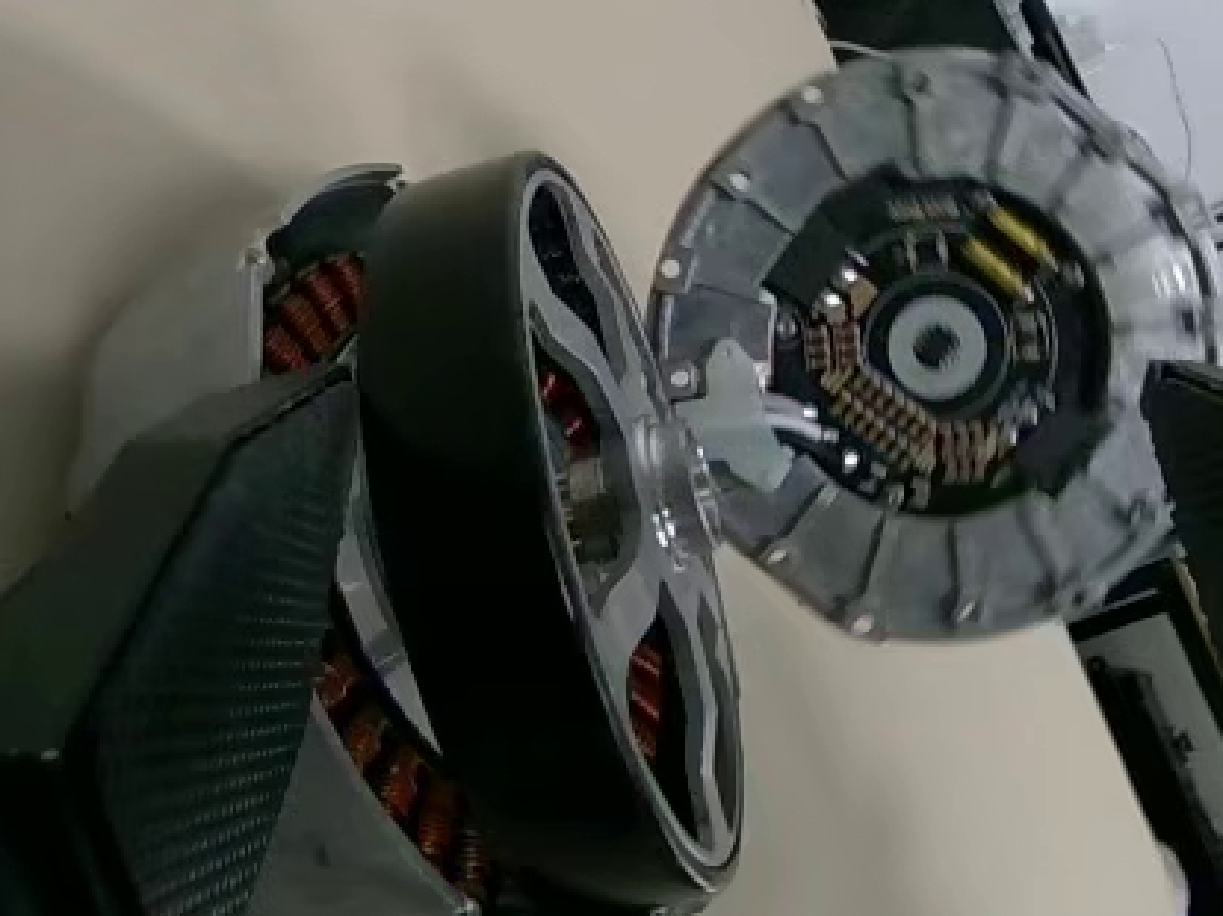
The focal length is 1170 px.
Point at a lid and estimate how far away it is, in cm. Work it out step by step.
Location: (934, 267)
Edges: (875, 58), (1017, 626)
Size in the image = √((1017 - 875)² + (626 - 58)²) = 585 px
Real size ≈ 9.4 cm
Depth = focal length · real size / size in the image = 1170 · 9.4 / 585 = 18.8 cm
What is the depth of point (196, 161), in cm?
15.4
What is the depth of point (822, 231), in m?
0.175
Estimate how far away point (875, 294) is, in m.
0.180
